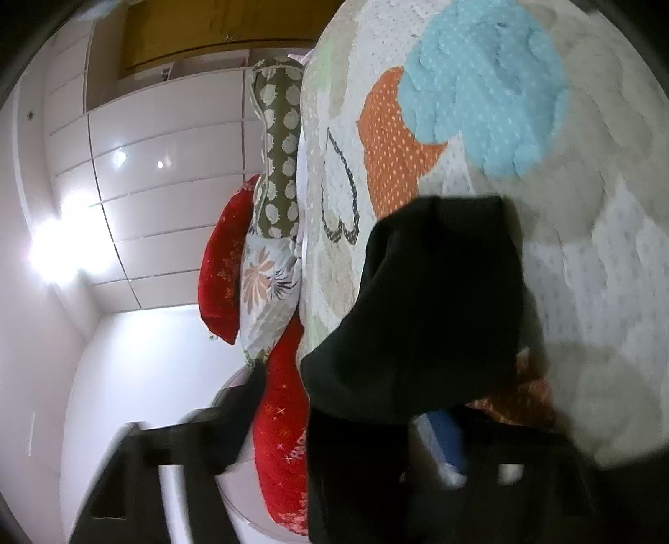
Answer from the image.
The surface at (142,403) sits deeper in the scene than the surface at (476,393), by 1453 millimeters.
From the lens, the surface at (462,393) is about 67 millimeters away.
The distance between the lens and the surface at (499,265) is 70 millimeters.
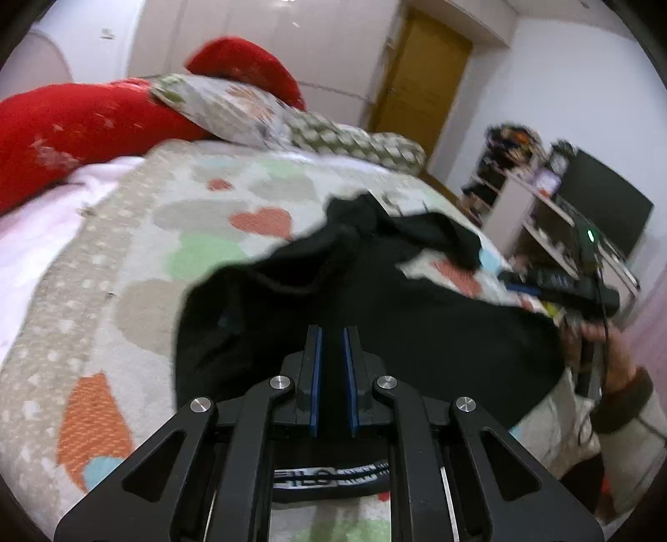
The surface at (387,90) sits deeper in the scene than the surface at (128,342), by 2082 millimeters.
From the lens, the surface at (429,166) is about 3025 millimeters away.
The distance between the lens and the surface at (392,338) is 225 millimeters.
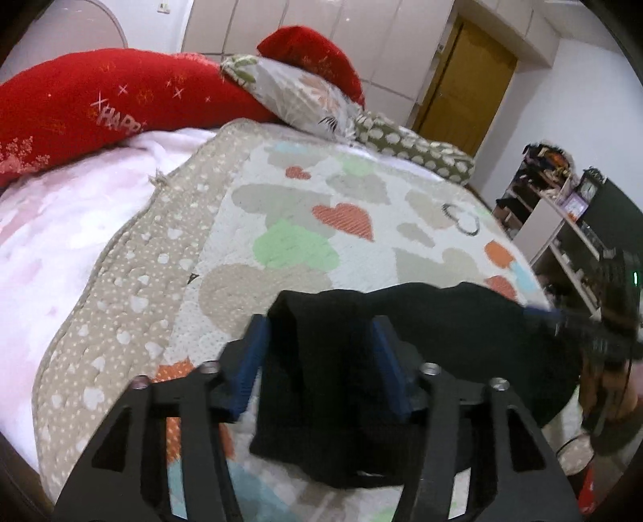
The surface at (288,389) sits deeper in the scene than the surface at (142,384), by 85 millimeters.
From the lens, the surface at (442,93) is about 2038 millimeters away.
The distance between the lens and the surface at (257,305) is 212 millimeters.
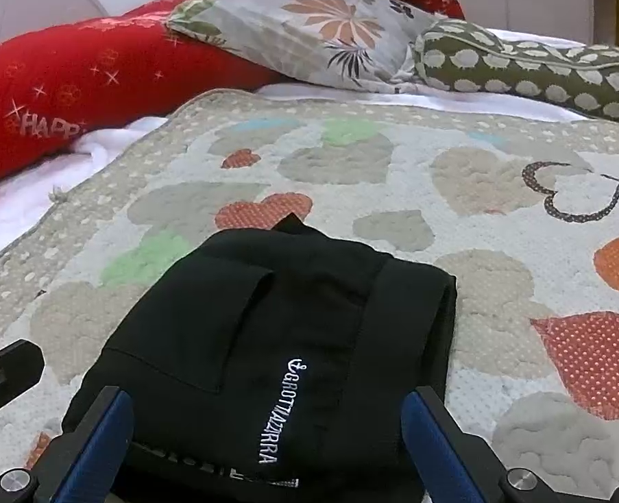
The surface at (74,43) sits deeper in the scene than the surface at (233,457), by 431 millimeters.
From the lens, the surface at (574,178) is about 384 millimeters away.
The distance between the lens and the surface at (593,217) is 334 millimeters.
